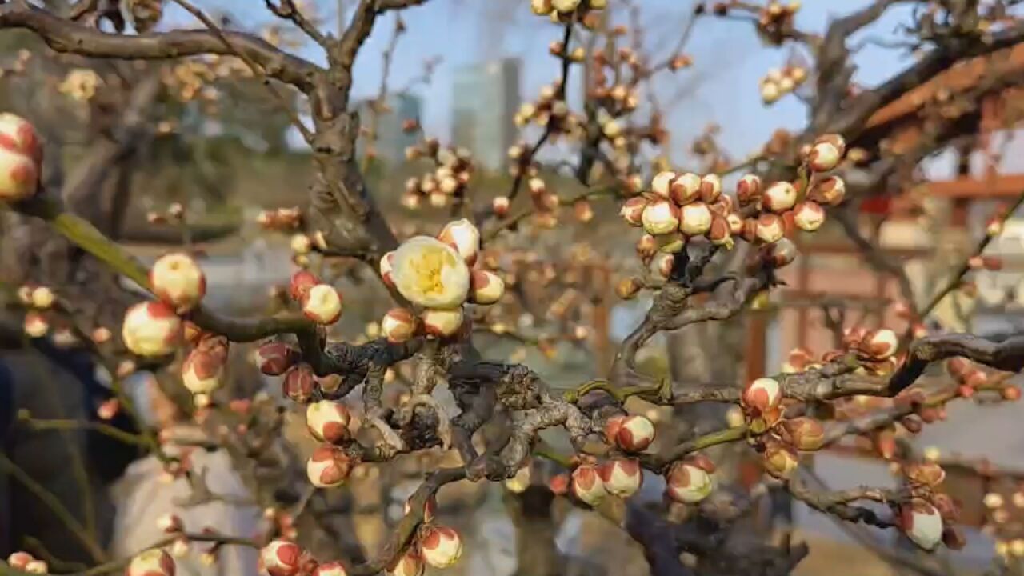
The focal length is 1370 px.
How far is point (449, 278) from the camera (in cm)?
29.2
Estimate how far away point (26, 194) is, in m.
0.270
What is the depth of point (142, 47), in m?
0.377
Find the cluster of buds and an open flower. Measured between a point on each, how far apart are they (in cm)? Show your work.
Cluster of buds: at (438, 282), depth ≈ 29.4 cm
Open flower: at (430, 273), depth ≈ 29.4 cm
Offset in the image plane ≈ 0.3 cm
Depth offset = 29.4 - 29.4 = 0.0 cm
Distance = sqrt(offset in the image plane^2 + depth offset^2) = sqrt(0.3^2 + 0.0^2) = 0.3 cm
